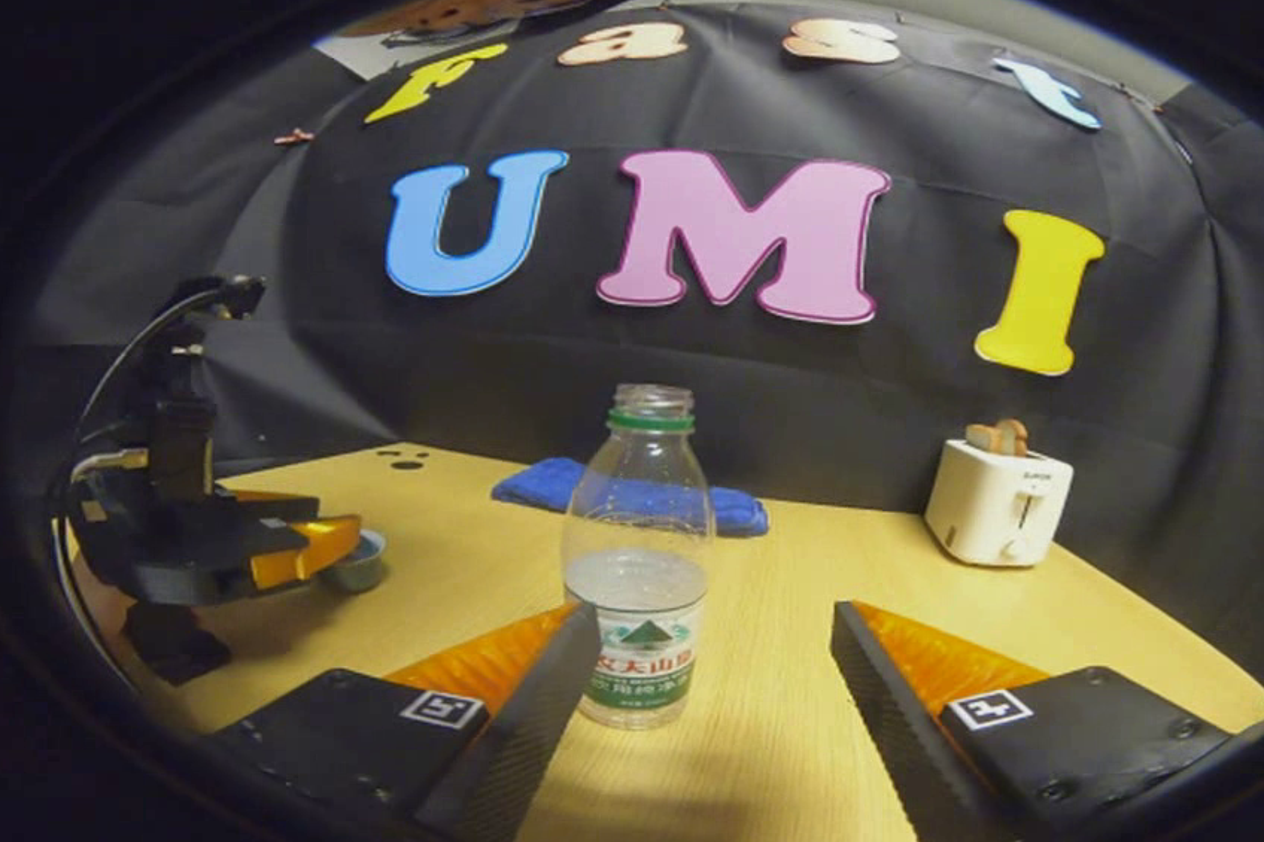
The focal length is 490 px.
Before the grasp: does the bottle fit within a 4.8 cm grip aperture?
No.
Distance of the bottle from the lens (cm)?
Approximately 19.7 cm.
